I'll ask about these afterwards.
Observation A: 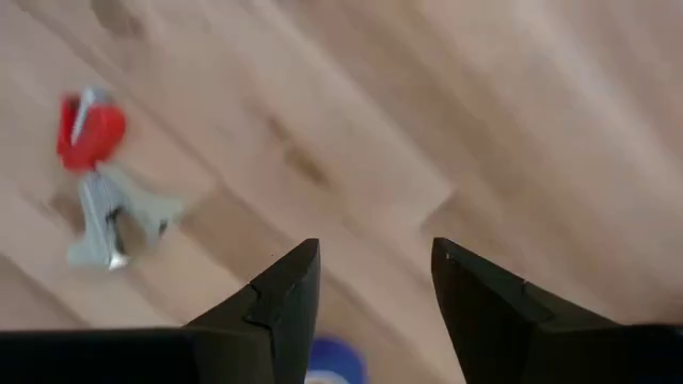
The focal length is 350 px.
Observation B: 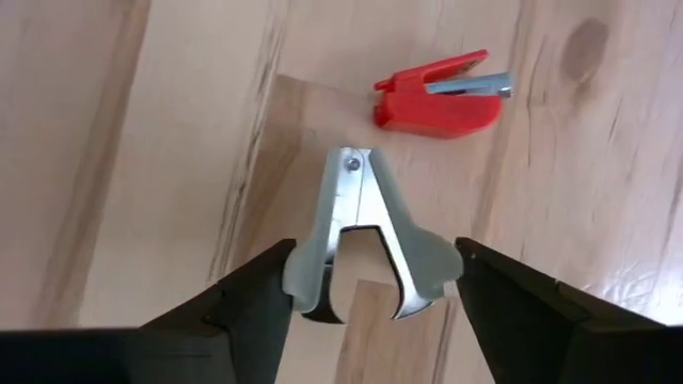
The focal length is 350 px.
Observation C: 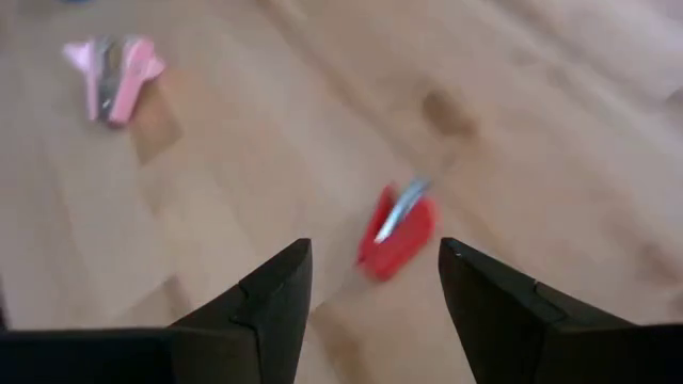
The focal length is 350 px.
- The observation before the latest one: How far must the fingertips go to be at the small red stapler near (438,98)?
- 5 centimeters away.
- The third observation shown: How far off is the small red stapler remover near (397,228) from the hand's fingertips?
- Roughly 4 centimeters.
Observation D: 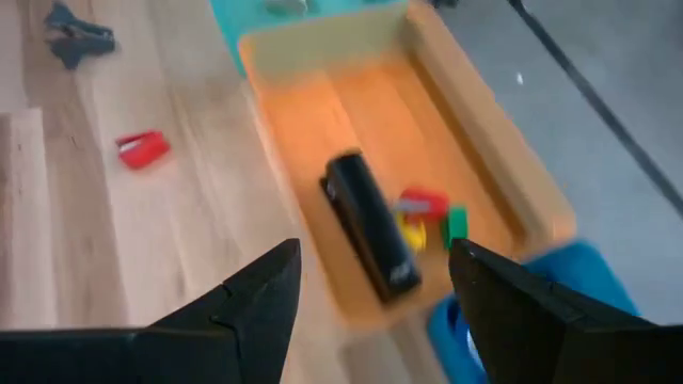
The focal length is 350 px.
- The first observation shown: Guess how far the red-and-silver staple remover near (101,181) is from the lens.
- Maybe 20 centimeters.
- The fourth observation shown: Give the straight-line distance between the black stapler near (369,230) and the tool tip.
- The gap is 14 centimeters.
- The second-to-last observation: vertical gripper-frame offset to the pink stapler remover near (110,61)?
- Target offset 6 centimeters up.
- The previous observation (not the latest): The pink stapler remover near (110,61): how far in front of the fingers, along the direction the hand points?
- About 13 centimeters.
